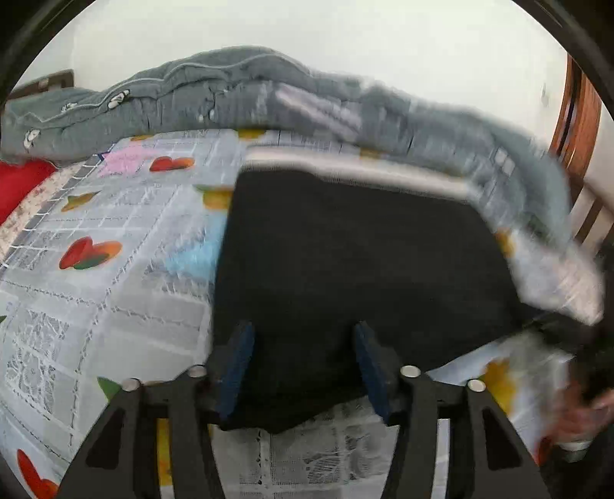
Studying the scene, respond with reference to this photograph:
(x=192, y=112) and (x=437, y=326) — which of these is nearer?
(x=437, y=326)

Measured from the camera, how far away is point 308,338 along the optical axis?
119 millimetres

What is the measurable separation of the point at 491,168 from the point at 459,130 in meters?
0.16

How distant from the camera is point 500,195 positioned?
1.492 feet

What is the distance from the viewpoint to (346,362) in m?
0.11

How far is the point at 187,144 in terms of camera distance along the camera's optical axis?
0.35 m

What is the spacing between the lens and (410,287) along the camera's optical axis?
148 mm

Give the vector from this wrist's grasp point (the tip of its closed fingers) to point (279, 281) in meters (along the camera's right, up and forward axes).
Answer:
(-0.015, 0.025, 0.009)

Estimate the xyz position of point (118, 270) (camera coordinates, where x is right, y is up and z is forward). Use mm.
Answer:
(-143, -4, 140)

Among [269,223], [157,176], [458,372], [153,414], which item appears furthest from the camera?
[157,176]

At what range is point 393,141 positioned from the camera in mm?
411

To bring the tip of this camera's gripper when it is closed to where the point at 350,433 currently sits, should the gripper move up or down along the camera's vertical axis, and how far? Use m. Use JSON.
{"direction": "down", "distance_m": 0.050}

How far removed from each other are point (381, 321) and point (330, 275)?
0.04 metres

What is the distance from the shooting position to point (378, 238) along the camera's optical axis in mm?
178

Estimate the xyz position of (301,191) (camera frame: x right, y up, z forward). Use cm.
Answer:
(-0.3, 6.7, 21.0)

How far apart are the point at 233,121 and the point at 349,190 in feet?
1.05

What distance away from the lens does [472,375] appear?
0.402ft

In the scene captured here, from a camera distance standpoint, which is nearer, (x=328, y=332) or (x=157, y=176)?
(x=328, y=332)

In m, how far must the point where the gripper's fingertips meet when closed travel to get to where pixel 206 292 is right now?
0.07

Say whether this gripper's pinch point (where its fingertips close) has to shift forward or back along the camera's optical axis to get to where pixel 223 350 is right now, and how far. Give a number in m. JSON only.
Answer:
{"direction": "back", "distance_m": 0.043}

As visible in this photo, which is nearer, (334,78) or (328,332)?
(328,332)

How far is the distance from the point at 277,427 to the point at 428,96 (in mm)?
904

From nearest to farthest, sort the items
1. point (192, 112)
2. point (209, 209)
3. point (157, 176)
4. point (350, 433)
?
point (350, 433), point (209, 209), point (157, 176), point (192, 112)

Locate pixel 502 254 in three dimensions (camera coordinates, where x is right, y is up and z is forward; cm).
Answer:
(22.8, 1.3, 20.2)

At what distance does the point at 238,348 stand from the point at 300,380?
0.118 feet

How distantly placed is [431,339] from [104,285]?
0.745ft

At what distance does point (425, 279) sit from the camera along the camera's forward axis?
0.15m
